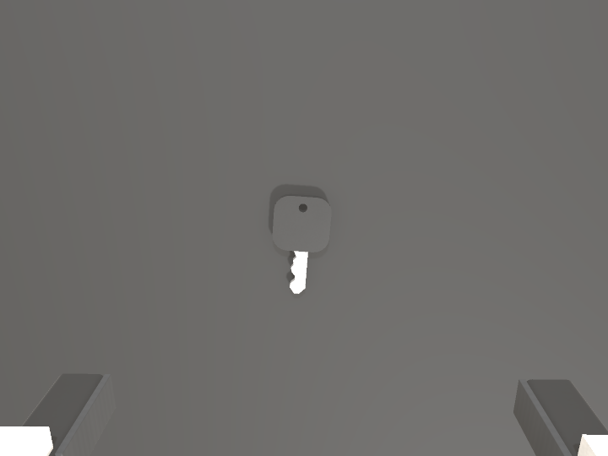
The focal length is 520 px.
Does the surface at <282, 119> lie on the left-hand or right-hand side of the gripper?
Going by the photo, left.
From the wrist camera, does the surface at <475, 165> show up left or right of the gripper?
Right, I think.
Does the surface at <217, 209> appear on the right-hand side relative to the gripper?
no
